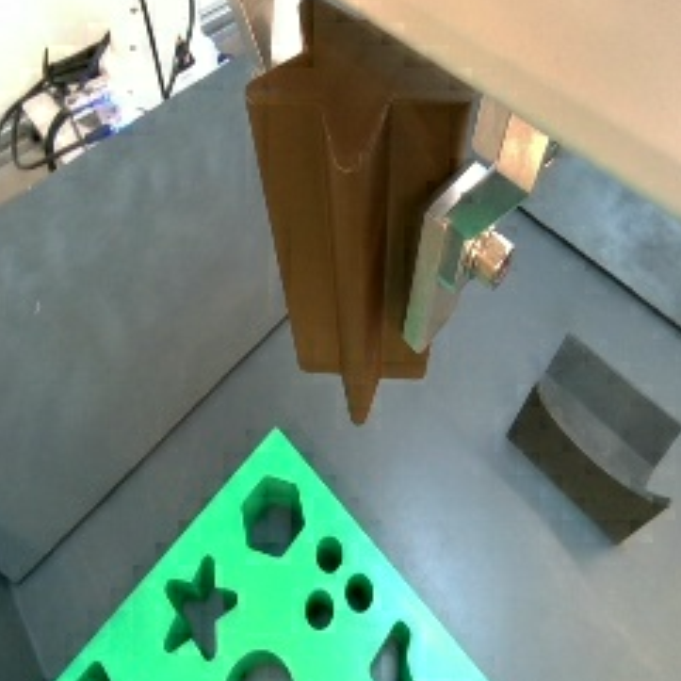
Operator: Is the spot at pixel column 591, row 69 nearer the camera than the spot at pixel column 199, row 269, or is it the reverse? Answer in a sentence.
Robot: Comparing how far the spot at pixel column 591, row 69 and the spot at pixel column 199, row 269 are from the camera, the nearer is the spot at pixel column 591, row 69.
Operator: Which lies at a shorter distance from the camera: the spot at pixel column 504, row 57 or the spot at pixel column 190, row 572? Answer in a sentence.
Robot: Looking at the spot at pixel column 504, row 57 and the spot at pixel column 190, row 572, what sits nearer the lens is the spot at pixel column 504, row 57.
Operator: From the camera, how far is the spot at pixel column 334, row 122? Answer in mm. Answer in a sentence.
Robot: The camera's distance to the spot at pixel column 334, row 122 comes out to 107 millimetres.
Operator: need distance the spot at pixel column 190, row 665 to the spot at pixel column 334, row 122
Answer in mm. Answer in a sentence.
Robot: In the real scene, the spot at pixel column 190, row 665 and the spot at pixel column 334, row 122 are separated by 318 millimetres, point to point.
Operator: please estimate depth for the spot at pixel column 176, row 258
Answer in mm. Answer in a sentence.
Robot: The picture puts the spot at pixel column 176, row 258 at a depth of 437 millimetres.
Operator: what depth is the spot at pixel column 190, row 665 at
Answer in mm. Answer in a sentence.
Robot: The estimated depth of the spot at pixel column 190, row 665 from the camera is 315 millimetres.
